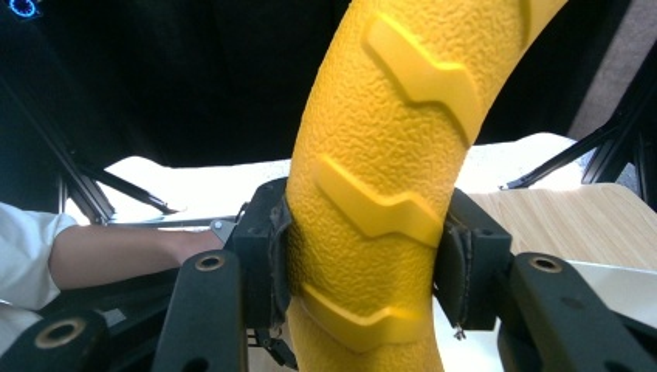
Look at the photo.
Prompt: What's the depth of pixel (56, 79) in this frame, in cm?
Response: In this image, the depth of pixel (56, 79) is roughly 114.2 cm.

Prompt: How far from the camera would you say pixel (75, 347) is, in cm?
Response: From the viewpoint of this photo, pixel (75, 347) is 5.1 cm away.

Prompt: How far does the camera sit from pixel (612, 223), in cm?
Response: Pixel (612, 223) sits 45.5 cm from the camera.

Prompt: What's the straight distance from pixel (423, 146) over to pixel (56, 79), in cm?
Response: The 3D distance between pixel (423, 146) and pixel (56, 79) comes to 147.5 cm.

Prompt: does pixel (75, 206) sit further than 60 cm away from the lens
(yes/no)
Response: yes

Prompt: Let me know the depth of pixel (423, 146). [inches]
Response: In camera coordinates, pixel (423, 146) has a depth of 2.7 in.

